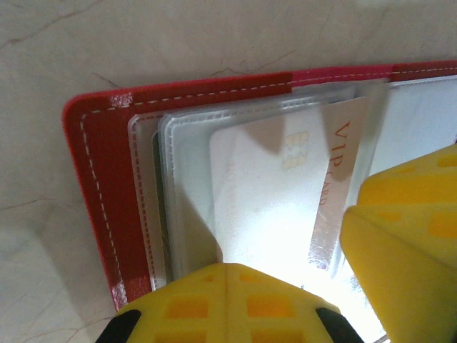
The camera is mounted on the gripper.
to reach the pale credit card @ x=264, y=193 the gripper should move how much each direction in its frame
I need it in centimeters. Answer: right by 1cm / up by 3cm / forward by 0cm
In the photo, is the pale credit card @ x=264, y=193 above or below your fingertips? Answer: above
